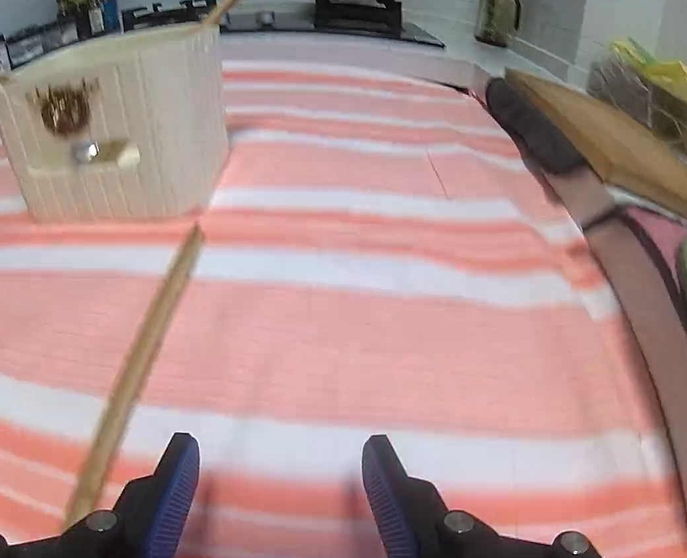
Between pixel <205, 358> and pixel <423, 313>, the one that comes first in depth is pixel <205, 358>.
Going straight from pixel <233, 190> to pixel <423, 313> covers 17 cm.
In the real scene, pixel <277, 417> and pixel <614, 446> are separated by 17 cm, point to point.
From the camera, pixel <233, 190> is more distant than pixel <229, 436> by 14 cm.
